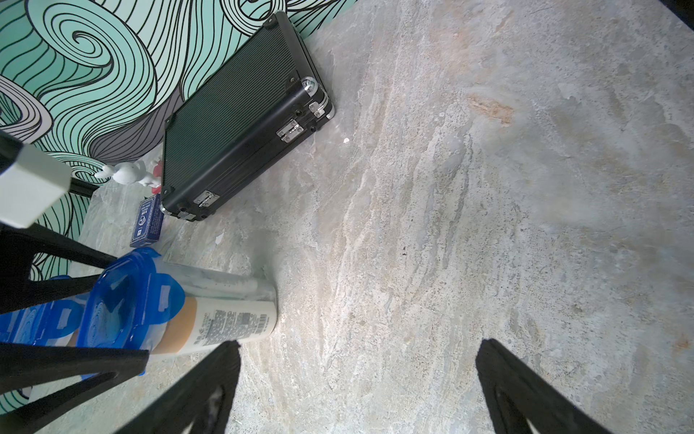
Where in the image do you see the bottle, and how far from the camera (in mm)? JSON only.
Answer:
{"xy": [233, 323], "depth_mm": 241}

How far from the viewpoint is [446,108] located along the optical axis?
283 mm

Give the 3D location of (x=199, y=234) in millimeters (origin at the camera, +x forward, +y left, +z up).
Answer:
(408, 258, -32)

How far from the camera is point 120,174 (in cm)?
44.0

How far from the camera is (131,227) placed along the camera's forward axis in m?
0.520

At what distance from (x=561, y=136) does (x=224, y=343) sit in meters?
0.298

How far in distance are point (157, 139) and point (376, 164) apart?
0.605 m

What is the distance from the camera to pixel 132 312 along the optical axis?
6.99 inches

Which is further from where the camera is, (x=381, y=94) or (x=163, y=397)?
(x=381, y=94)

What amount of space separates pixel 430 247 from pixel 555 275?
100 mm

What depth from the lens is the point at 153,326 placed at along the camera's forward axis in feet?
0.575

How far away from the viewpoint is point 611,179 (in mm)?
202

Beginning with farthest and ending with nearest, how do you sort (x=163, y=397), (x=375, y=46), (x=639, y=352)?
1. (x=375, y=46)
2. (x=639, y=352)
3. (x=163, y=397)

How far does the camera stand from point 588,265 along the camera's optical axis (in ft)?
0.628

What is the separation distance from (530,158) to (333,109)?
0.804 ft

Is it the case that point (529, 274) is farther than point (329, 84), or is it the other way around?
point (329, 84)

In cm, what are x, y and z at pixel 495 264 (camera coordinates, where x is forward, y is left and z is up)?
(21.7, -12.7, -4.1)

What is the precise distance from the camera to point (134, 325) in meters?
0.173
